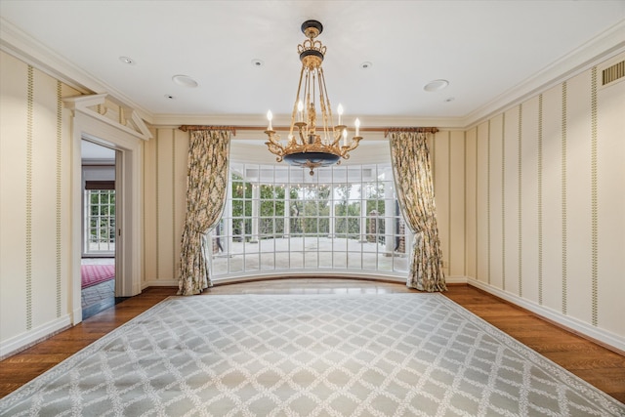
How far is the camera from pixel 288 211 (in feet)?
16.4

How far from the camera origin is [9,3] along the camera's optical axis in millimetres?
1889

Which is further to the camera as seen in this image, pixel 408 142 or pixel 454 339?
pixel 408 142

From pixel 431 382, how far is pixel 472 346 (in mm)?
789

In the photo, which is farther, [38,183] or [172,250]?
[172,250]

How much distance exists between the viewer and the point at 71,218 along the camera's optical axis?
2883 mm

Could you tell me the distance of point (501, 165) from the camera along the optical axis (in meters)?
3.66

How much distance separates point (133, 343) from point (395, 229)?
4107 millimetres

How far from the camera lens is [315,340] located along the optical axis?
2.50 metres

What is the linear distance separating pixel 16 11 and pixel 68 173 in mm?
1521

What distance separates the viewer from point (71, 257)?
2.88m

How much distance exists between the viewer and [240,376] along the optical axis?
196cm

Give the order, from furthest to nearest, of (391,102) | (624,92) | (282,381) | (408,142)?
1. (408,142)
2. (391,102)
3. (624,92)
4. (282,381)

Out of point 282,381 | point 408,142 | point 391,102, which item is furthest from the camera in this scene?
point 408,142

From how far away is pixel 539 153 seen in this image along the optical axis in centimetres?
306

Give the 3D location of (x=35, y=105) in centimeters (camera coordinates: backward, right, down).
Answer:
(-248, -275, -102)

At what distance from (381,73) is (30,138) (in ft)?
12.1

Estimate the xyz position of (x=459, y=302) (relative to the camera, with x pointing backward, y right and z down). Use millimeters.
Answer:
(-3549, 2084, 1329)

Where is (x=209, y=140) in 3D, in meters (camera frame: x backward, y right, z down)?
(-4.16, -1.71, -1.14)

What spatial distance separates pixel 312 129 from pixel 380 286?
10.4 ft

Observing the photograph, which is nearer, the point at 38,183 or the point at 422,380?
the point at 422,380

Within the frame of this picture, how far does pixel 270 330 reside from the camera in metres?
2.71

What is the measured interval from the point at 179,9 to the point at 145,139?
265 centimetres
